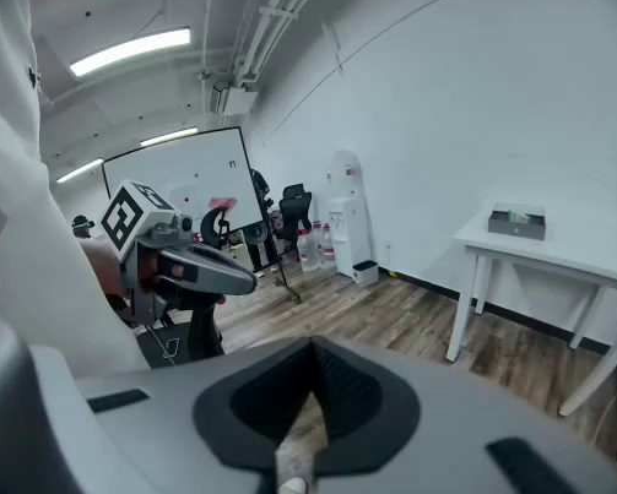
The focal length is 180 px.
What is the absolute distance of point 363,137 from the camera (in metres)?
1.42

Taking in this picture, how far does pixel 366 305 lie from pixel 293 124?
2.32 metres

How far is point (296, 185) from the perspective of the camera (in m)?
2.23

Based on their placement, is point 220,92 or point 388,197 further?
point 220,92

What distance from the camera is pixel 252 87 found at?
2256 mm

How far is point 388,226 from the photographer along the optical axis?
5.092 ft

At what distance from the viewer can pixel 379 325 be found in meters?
1.21

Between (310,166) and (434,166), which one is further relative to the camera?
(310,166)

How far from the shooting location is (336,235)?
5.890 feet

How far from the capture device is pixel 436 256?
4.080 feet

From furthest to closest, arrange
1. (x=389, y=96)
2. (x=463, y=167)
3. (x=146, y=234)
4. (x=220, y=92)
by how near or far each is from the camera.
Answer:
(x=220, y=92) > (x=389, y=96) > (x=463, y=167) > (x=146, y=234)

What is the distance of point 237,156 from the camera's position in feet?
4.49

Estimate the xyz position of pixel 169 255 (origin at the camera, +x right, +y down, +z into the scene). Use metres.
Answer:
(-0.141, 0.009, 0.165)

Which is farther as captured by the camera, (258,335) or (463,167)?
(258,335)

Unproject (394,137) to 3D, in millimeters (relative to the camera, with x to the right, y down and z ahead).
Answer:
(638, -818, 1192)

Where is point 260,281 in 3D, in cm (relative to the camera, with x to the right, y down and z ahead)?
(-58.1, 41.7, 219.5)

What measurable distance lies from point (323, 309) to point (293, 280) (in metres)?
0.65

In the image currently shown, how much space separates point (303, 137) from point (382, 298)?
2029 millimetres

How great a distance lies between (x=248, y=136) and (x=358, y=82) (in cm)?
319.9

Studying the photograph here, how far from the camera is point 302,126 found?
205.8cm

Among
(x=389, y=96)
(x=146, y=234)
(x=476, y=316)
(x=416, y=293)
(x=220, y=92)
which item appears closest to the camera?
(x=146, y=234)

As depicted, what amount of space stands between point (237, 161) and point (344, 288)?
1.46 meters

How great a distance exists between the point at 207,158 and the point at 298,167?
4.658ft
